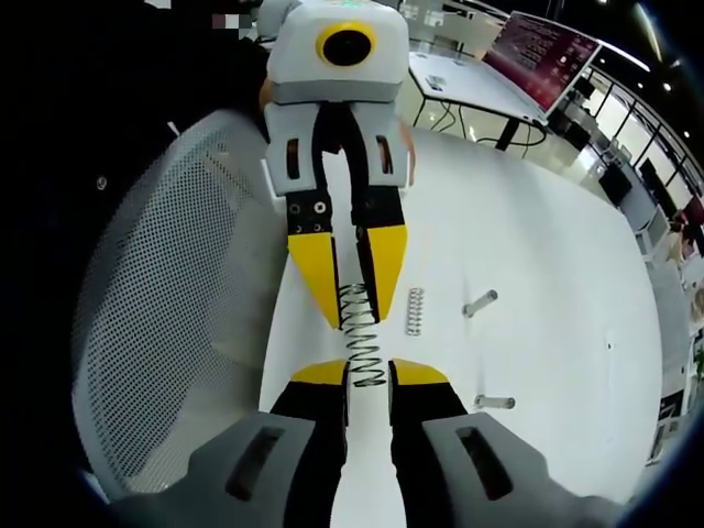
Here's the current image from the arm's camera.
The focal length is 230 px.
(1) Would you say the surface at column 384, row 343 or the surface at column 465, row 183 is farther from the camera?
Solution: the surface at column 465, row 183
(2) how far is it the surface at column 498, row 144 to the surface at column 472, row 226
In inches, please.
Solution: about 17.2 in
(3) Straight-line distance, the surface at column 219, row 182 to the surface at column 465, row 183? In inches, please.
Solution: about 15.0 in
